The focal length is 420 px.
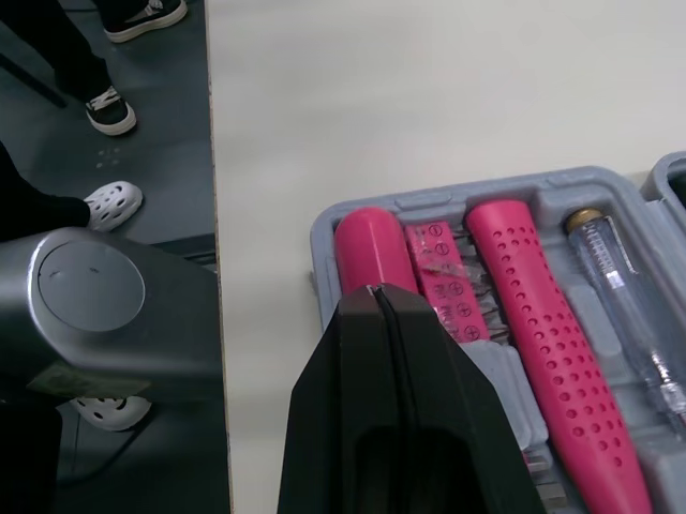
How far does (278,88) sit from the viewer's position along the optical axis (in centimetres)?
21.9

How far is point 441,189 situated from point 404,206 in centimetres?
1.6

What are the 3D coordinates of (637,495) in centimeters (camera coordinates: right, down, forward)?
(7.5, 6.0, 10.7)

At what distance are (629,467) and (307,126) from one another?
0.585 ft

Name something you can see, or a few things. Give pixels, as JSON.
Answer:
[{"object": "dark grey floor", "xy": [162, 107]}]

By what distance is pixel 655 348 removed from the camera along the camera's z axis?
0.13 m

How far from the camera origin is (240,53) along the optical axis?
0.767 ft

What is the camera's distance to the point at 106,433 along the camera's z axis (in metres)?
0.76

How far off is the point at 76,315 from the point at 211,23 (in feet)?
0.60

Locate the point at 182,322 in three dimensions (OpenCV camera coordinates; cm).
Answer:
(-10.0, 3.9, 26.0)

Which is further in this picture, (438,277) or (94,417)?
(94,417)

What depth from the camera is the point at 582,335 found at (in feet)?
0.42

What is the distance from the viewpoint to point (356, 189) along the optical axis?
0.601 feet

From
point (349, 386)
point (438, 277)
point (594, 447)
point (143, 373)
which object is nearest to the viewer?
point (349, 386)

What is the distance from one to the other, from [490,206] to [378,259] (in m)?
0.05

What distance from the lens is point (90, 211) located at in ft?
3.15

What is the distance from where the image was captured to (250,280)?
0.531 ft

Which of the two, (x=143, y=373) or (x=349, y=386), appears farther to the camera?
(x=143, y=373)
